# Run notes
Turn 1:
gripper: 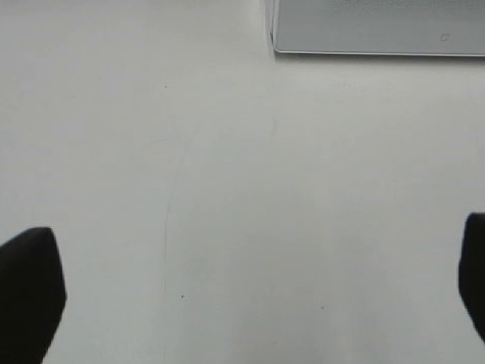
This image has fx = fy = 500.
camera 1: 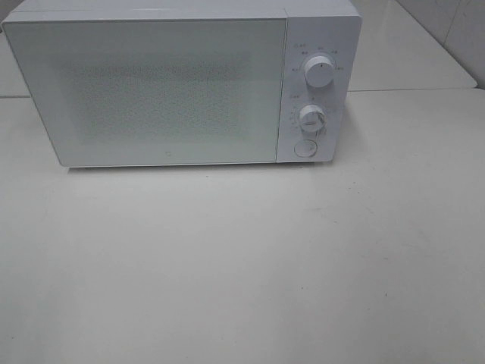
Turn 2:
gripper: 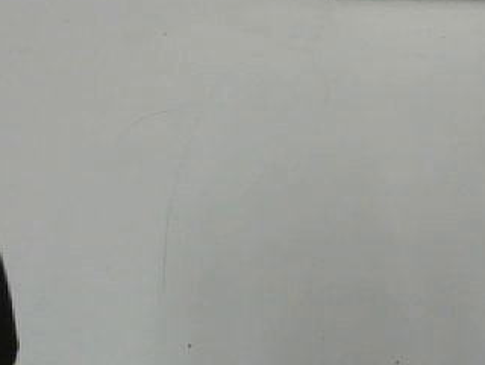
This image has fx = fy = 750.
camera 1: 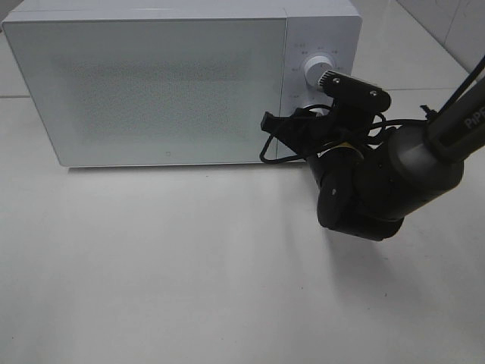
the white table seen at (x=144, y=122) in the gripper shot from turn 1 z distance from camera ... 478 mm
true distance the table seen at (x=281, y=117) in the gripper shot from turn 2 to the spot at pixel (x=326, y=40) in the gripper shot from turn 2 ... 75 mm
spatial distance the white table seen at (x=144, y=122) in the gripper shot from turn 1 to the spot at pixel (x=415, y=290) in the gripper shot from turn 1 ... 279 mm
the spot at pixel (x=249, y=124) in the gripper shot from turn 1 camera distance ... 478 mm
